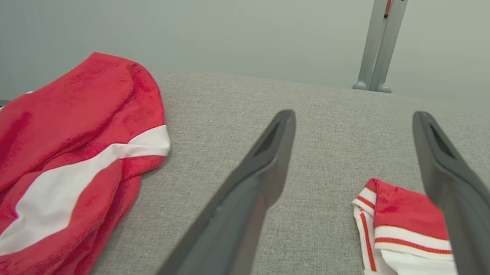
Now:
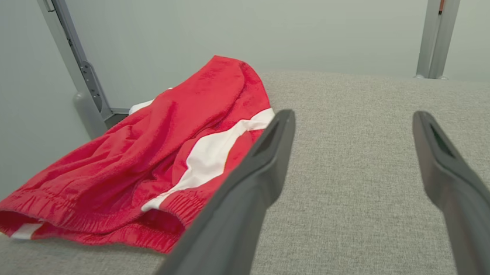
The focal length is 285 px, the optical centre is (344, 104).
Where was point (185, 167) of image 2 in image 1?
[13, 216]
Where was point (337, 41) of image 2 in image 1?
[275, 40]
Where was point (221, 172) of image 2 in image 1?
[65, 225]
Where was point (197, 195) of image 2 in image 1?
[9, 270]
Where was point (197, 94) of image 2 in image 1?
[62, 104]
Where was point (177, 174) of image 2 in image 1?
out of view
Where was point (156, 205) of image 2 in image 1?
out of view
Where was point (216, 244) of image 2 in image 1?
on the gripper
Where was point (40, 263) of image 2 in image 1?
out of view
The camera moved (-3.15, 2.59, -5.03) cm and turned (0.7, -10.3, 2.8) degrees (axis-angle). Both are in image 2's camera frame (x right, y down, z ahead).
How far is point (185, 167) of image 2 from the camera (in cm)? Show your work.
Match in image 1: (13, 216)
Lens distortion: too large to triangulate
Depth by eye ≈ 24.8 cm
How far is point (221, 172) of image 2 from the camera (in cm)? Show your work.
Match in image 1: (65, 225)
Lens distortion: too large to triangulate
Depth by eye ≈ 24.5 cm
